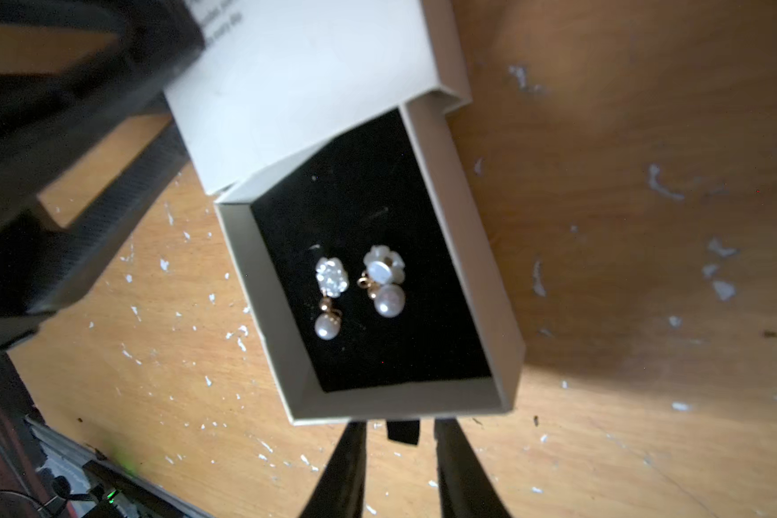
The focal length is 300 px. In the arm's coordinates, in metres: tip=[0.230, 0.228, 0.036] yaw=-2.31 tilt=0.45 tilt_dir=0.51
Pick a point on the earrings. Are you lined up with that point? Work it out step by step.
Earrings: pixel (384, 279)
Spot straight below the gripper: (424, 364)
Error right in the image ≈ -0.011 m
Error up in the image ≈ 0.039 m
Image right, in the arm's axes = (cos(yaw), sin(yaw)) = (cos(-2.31), sin(-2.31)) = (-0.674, -0.739)
Image up, in the arm's axes = (-sin(yaw), cos(yaw)) = (0.739, -0.674)
Move = error right × image right + error up × image up = -0.011 × (-0.674, -0.739) + 0.039 × (0.739, -0.674) = (0.036, -0.018) m
Target = tip + move = (0.230, 0.228) + (0.036, -0.018) = (0.266, 0.210) m
Distance to move = √(0.036² + (-0.018)²) = 0.040 m
Lined up (within 0.02 m)? 0.040 ≥ 0.02, so no
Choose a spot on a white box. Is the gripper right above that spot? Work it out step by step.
White box: pixel (302, 83)
Spot straight below the gripper: (424, 364)
Error right in the image ≈ -0.023 m
Error up in the image ≈ 0.092 m
Image right, in the arm's axes = (cos(yaw), sin(yaw)) = (cos(-2.31), sin(-2.31)) = (-0.674, -0.739)
Image up, in the arm's axes = (-sin(yaw), cos(yaw)) = (0.739, -0.674)
Move = error right × image right + error up × image up = -0.023 × (-0.674, -0.739) + 0.092 × (0.739, -0.674) = (0.083, -0.045) m
Target = tip + move = (0.230, 0.228) + (0.083, -0.045) = (0.313, 0.183) m
Distance to move = √(0.083² + (-0.045)²) = 0.094 m
Lined up (within 0.02 m)? 0.094 ≥ 0.02, so no
